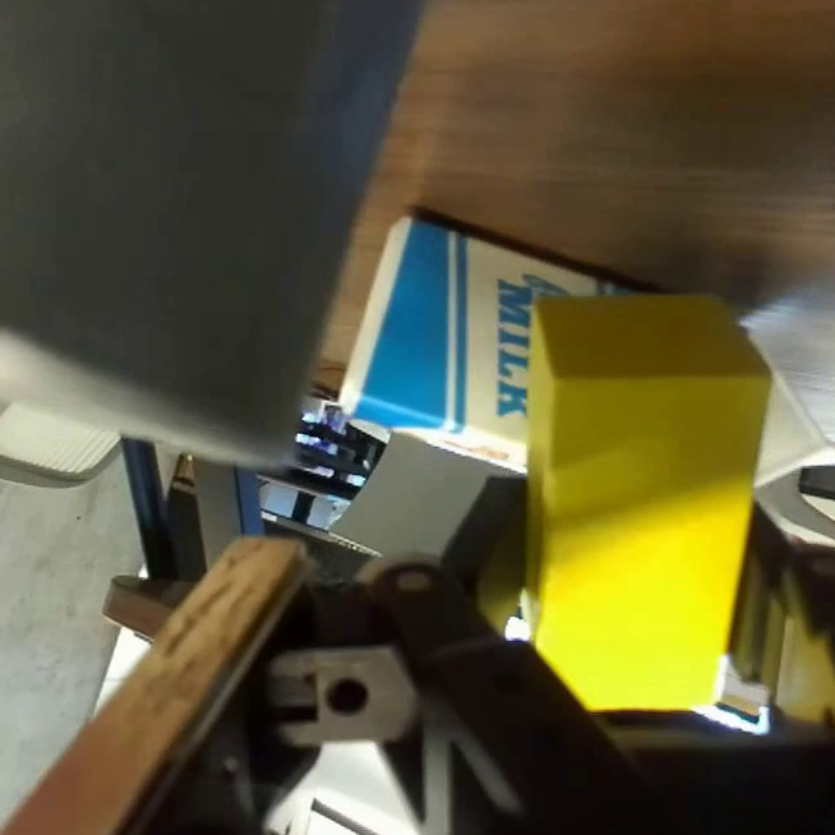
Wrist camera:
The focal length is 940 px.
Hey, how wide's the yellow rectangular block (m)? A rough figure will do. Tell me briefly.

From the image, the width of the yellow rectangular block is estimated at 0.03 metres.

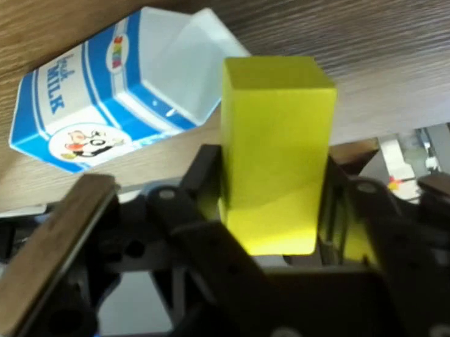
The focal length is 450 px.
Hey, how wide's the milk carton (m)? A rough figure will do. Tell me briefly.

From the image, the width of the milk carton is estimated at 0.05 metres.

